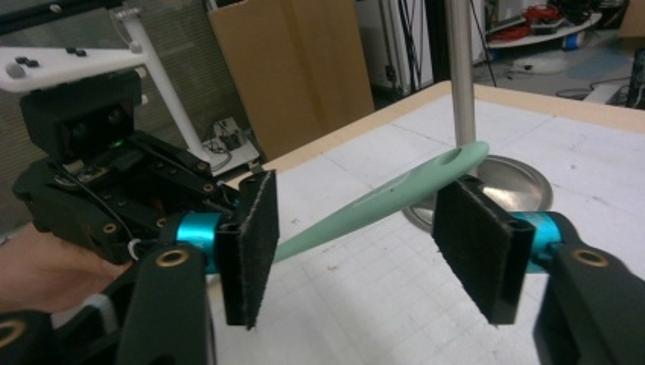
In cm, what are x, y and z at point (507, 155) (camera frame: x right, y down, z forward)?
(21.8, -3.1, 38.8)

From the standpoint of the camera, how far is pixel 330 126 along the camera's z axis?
1903 millimetres

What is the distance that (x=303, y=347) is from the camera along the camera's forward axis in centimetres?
25.5

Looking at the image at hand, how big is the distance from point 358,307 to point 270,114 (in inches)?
59.57

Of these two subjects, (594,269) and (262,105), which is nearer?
(594,269)

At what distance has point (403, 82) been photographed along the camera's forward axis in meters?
1.976

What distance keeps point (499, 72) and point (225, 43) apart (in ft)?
6.209

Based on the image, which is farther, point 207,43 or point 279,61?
point 207,43

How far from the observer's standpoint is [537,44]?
2.557 meters

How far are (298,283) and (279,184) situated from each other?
200 mm

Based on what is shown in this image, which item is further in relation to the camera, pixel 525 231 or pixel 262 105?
pixel 262 105

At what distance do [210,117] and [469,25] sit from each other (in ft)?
7.438

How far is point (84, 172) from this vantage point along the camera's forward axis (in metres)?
0.172

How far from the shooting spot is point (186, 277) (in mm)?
59

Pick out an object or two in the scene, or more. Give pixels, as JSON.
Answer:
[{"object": "stick", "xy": [396, 195]}]

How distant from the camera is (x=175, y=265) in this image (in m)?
0.062

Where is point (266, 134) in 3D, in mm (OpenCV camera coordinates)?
(-286, -246, 1718)

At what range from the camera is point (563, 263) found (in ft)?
0.209
